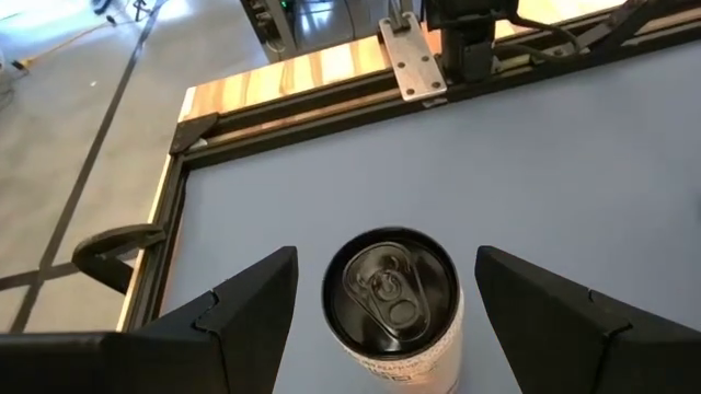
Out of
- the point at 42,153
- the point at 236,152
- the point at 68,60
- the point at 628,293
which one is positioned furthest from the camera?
the point at 68,60

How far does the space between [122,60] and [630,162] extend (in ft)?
11.159

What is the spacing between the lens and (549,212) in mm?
311

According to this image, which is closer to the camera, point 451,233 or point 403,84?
point 451,233

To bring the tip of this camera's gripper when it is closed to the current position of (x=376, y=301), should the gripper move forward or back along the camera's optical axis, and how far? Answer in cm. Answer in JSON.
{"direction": "forward", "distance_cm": 3.0}

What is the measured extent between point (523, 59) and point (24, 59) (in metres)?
4.528

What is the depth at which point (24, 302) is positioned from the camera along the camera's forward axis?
1.516 metres

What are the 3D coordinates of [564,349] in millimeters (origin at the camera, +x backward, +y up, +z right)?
(-68, -29, 41)

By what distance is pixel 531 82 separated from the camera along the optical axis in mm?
408

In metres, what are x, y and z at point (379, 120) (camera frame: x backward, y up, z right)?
(-0.432, 0.096, 0.031)

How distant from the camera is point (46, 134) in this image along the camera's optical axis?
2.373 m

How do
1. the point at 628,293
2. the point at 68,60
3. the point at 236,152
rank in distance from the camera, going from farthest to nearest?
the point at 68,60, the point at 236,152, the point at 628,293

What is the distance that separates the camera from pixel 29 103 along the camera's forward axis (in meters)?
2.706

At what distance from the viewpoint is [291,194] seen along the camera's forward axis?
1.299 ft

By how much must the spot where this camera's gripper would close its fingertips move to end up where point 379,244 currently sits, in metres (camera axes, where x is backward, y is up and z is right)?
(-0.043, 0.000, 0.001)

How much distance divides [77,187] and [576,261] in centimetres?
237.8

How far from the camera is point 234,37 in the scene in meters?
2.570

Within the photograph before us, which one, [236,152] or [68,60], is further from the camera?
[68,60]

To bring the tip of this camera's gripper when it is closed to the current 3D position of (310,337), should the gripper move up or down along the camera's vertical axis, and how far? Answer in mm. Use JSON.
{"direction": "down", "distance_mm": 95}

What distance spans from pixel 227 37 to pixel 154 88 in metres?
0.636

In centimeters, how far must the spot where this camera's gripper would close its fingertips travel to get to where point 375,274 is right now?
3.8

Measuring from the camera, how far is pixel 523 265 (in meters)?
0.089

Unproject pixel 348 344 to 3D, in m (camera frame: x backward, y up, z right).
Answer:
(-0.134, -0.055, -0.002)

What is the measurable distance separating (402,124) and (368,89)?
0.249 feet

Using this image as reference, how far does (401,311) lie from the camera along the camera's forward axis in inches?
5.34

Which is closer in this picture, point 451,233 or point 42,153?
point 451,233

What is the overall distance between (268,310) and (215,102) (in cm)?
51.9
